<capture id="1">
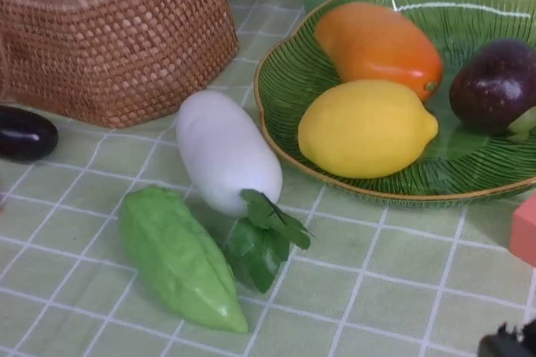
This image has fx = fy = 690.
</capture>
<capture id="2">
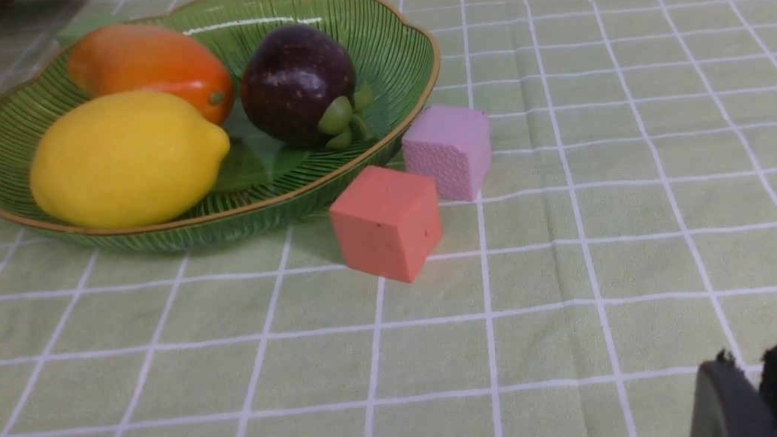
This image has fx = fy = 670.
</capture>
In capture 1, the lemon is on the right.
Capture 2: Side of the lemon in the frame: left.
